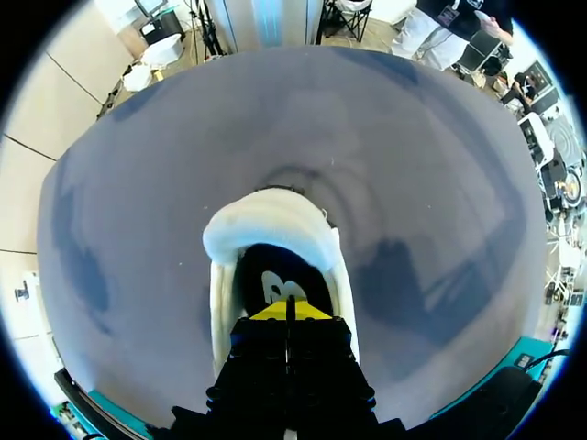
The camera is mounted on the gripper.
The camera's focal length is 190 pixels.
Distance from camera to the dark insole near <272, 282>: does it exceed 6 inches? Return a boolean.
false
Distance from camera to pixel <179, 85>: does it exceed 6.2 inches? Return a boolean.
true
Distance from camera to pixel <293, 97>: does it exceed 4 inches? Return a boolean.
true
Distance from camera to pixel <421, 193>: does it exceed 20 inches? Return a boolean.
false
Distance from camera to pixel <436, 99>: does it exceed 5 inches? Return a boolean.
true
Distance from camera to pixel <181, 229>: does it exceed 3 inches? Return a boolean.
true
